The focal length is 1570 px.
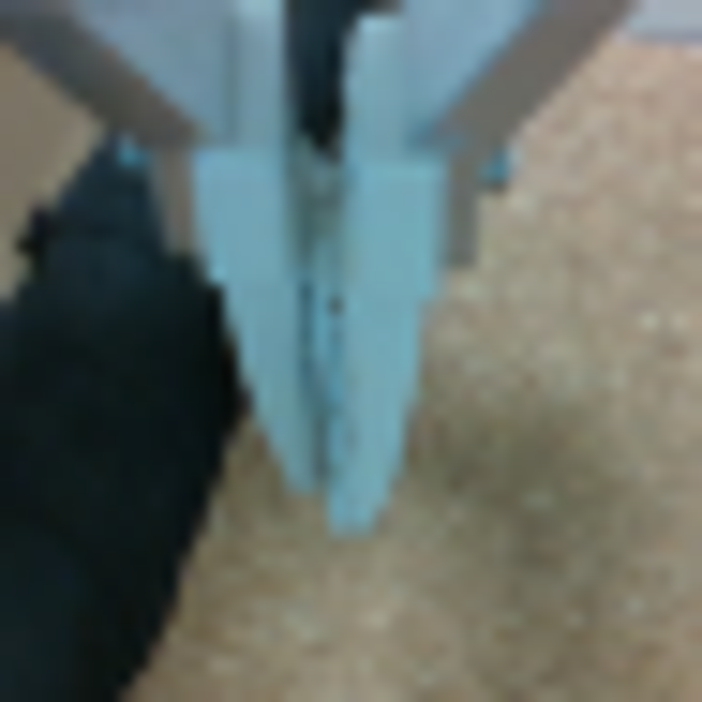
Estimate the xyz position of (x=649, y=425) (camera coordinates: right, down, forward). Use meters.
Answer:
(0.066, 0.017, 0.347)

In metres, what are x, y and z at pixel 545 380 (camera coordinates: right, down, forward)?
(0.044, 0.007, 0.359)

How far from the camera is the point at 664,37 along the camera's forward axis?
1.418 feet

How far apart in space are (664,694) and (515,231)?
0.133 m

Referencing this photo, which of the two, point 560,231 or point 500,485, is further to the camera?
point 560,231

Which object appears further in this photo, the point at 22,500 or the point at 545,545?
the point at 545,545

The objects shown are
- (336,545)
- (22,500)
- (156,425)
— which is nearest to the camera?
(22,500)

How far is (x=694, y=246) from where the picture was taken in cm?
38.0

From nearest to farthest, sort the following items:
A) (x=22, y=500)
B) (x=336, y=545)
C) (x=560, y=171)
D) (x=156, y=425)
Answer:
(x=22, y=500) < (x=156, y=425) < (x=336, y=545) < (x=560, y=171)

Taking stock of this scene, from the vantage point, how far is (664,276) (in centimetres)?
37.5

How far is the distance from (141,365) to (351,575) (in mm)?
64

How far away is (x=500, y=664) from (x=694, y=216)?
0.133 m

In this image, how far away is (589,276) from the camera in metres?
0.378

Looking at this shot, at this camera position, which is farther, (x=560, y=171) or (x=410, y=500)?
(x=560, y=171)

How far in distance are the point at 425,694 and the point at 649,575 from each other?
53 millimetres

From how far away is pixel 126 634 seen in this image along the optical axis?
0.303 meters

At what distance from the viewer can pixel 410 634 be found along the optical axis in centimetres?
31.9

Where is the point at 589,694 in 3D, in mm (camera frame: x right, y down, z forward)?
(47, 68, 305)

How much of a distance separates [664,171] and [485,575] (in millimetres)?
127

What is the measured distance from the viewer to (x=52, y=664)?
28.6 centimetres

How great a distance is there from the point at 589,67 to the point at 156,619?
202 millimetres

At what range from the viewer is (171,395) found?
1.039ft

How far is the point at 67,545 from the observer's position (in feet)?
0.959
